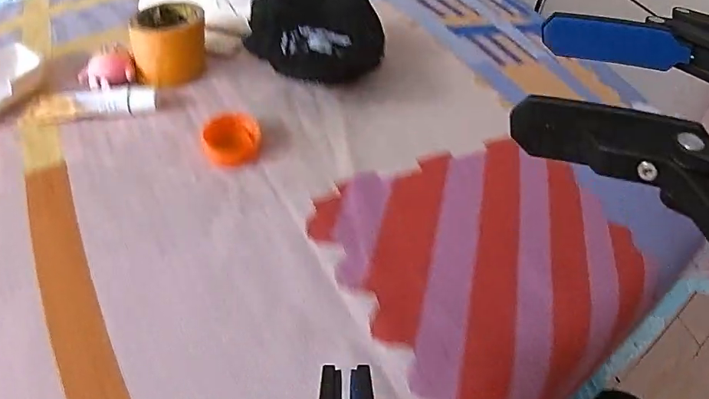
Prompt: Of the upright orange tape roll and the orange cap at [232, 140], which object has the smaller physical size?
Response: orange cap

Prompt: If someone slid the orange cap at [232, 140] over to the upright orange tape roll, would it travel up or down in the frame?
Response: up

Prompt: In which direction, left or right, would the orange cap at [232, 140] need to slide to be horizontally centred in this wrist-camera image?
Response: right

